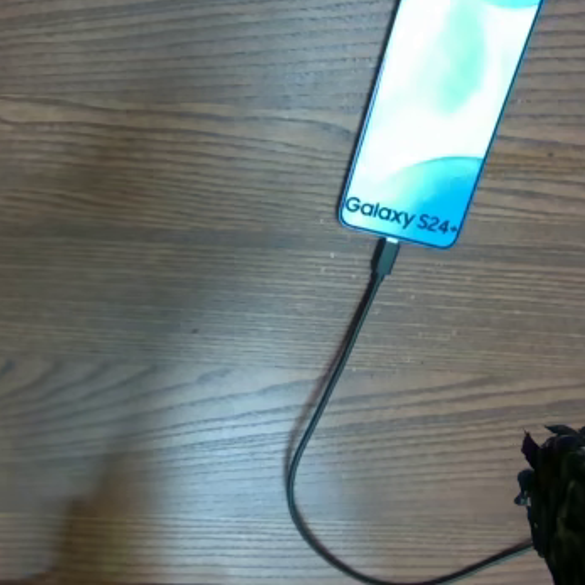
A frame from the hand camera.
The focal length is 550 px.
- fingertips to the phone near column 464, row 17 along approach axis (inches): 10.1
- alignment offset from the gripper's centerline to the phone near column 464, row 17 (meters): 0.124 to the right and 0.071 up
